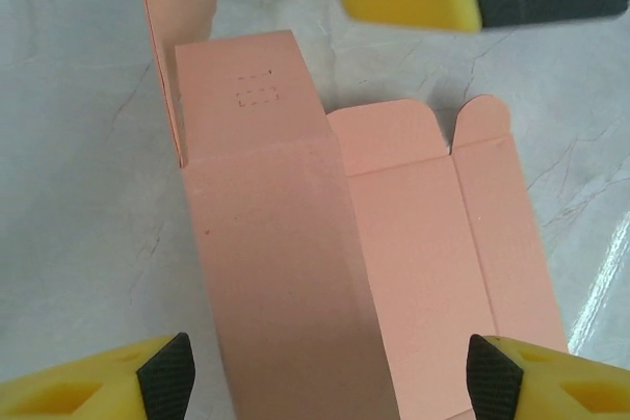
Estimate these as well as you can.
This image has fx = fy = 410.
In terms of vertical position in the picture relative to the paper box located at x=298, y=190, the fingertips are further down.
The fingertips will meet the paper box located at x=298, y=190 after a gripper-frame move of 0.7 centimetres to the left, 3.3 centimetres up and 2.0 centimetres forward.
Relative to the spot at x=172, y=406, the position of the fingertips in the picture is higher.
